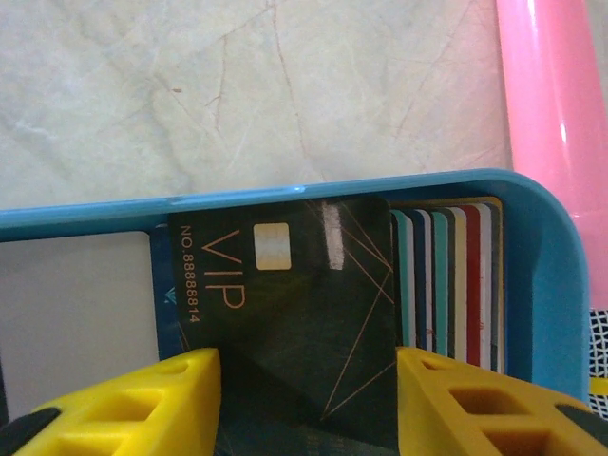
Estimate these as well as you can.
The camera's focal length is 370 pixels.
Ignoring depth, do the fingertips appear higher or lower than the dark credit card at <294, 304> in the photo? lower
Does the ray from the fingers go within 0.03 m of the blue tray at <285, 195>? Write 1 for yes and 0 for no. 0
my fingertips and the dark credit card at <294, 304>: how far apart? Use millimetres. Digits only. 19
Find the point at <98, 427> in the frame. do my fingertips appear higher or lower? higher
